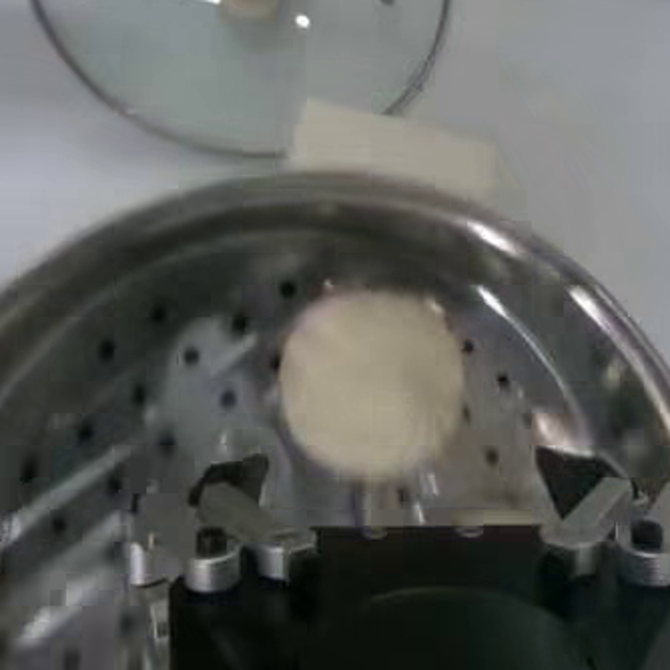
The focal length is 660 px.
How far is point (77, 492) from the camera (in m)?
0.260
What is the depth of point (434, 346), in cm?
26.9
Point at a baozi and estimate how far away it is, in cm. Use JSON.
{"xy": [368, 384], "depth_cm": 25.9}
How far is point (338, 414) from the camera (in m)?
0.259
